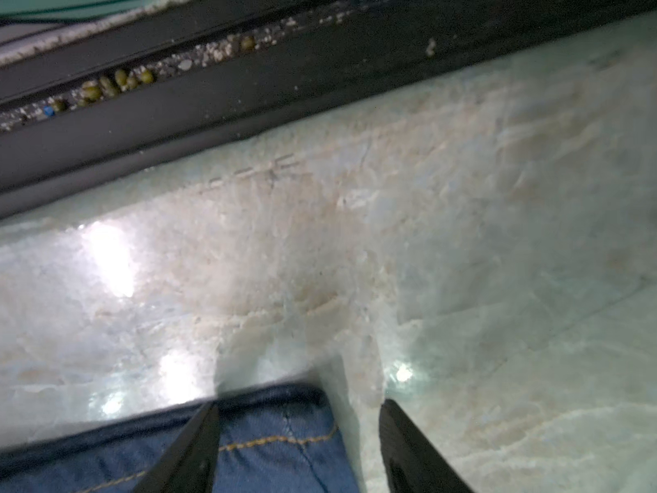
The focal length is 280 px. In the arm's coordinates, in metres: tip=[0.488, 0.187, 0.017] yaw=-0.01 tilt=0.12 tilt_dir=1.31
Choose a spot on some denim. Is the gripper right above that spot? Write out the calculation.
Denim: at (281, 442)
Going straight down, the gripper lands at: (296, 413)
Offset right in the picture ≈ -0.005 m
Offset up in the picture ≈ -0.011 m
Picture right, in the arm's axes = (cos(yaw), sin(yaw)) = (cos(-0.01), sin(-0.01)) = (1.000, -0.010)
Picture up, in the arm's axes = (-sin(yaw), cos(yaw)) = (0.010, 1.000)
Move = offset right × picture right + offset up × picture up = -0.005 × (1.000, -0.010) + (-0.011) × (0.010, 1.000) = (-0.005, -0.011) m
New position = tip + move = (0.488, 0.187) + (-0.005, -0.011) = (0.483, 0.176) m
Length of the move = √((-0.005)² + (-0.011)²) = 0.012 m
Lined up (within 0.02 m)? 0.012 < 0.02, so yes
